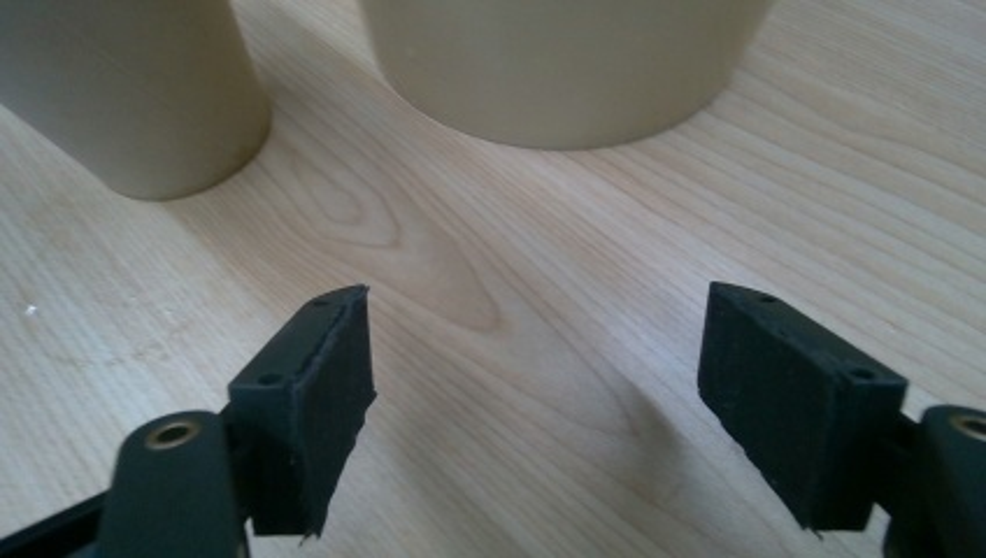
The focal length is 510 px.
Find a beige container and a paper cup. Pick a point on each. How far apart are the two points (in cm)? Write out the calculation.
Beige container: pixel (563, 63), depth: about 12.7 cm
Paper cup: pixel (129, 94), depth: about 11.7 cm
Gap across the image: about 10.3 cm
Depth gap = 12.7 - 11.7 = 1.0 cm
Total distance = sqrt(gap across the image^2 + depth gap^2) = sqrt(10.3^2 + 1.0^2) = 10.3 cm
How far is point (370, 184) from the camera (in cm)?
14.7
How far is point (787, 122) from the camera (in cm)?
15.7
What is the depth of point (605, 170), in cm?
14.9
